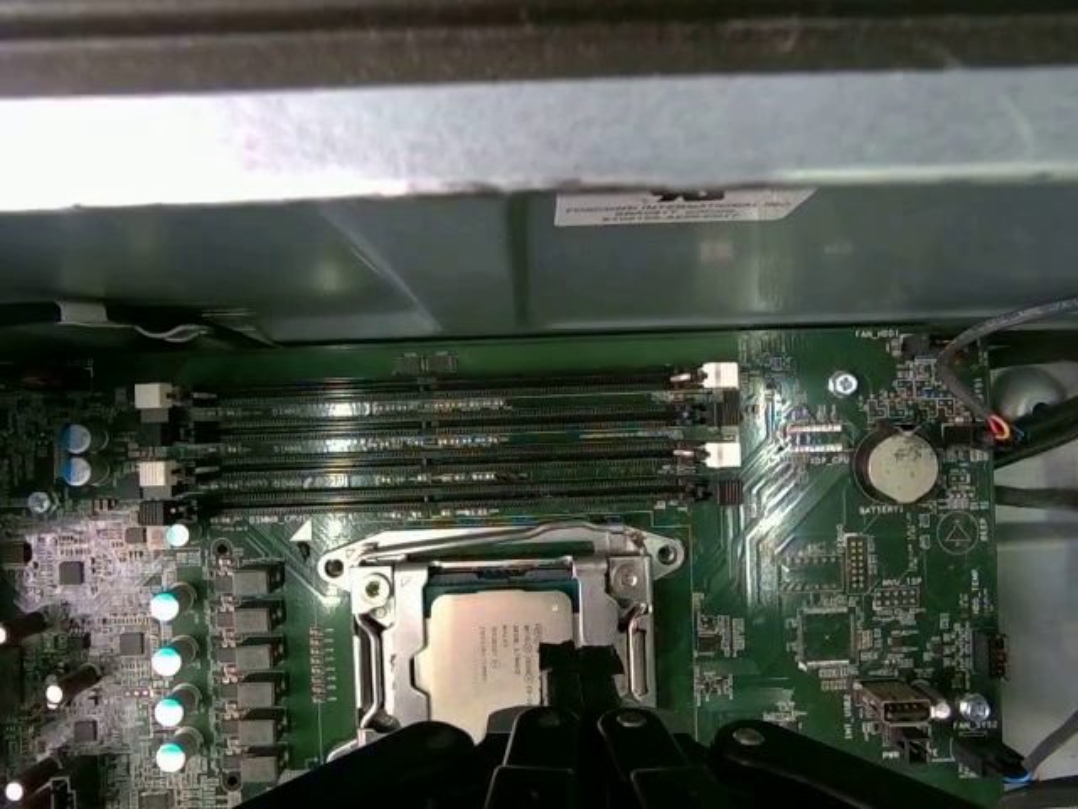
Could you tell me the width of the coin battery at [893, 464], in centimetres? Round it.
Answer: 2 cm
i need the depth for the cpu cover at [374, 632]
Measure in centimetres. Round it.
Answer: 18 cm
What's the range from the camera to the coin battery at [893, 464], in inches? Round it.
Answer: 7 in
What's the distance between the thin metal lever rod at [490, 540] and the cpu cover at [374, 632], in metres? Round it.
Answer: 0.04 m
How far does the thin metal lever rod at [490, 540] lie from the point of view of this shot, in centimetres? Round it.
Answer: 19 cm
